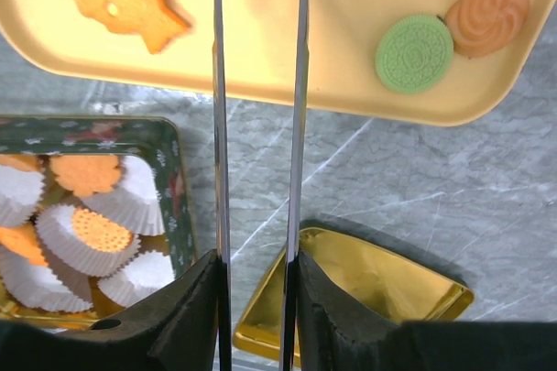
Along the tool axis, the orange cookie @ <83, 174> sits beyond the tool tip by 100 mm.
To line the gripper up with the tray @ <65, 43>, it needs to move 124 mm to the left.
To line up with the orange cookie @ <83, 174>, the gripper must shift left.
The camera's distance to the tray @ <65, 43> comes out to 223 mm.
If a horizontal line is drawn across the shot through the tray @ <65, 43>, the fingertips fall below it.
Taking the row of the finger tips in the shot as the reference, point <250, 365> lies below it.
